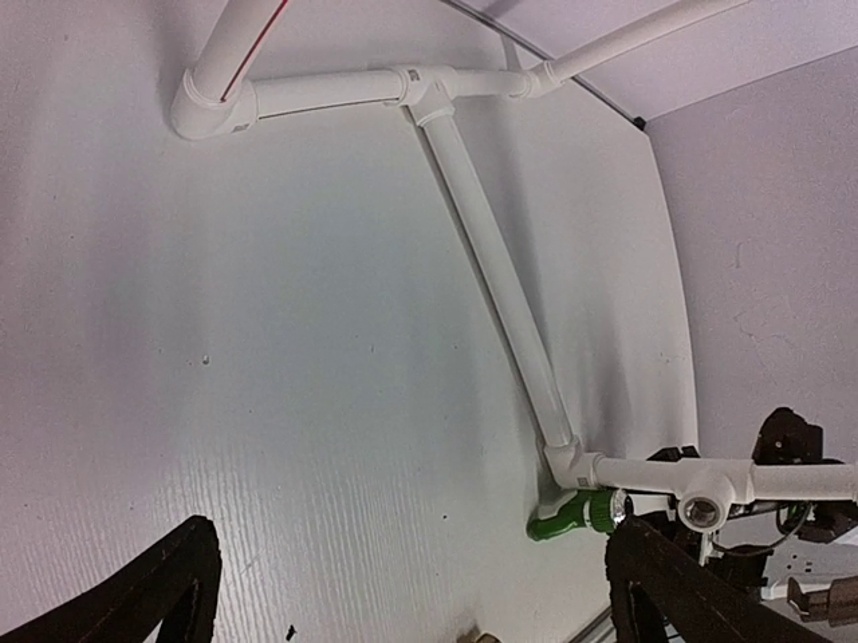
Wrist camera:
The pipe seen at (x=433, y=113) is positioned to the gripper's right.
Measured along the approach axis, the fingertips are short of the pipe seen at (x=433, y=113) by 310mm.
